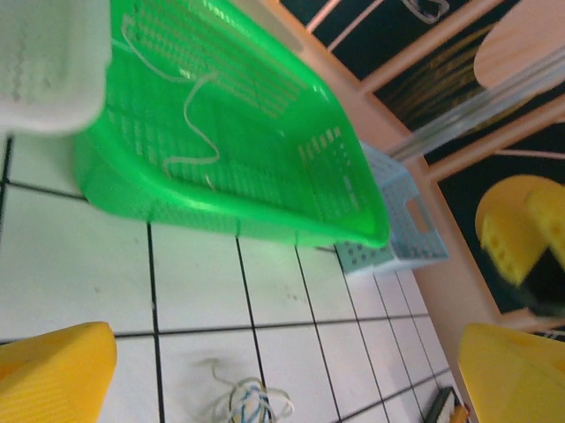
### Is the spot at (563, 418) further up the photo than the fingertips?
no

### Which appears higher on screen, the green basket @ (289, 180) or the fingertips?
the green basket @ (289, 180)

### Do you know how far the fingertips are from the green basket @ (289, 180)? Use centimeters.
about 40.8 cm

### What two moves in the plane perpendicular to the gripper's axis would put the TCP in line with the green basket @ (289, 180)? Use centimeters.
right: 0.8 cm, down: 10.5 cm

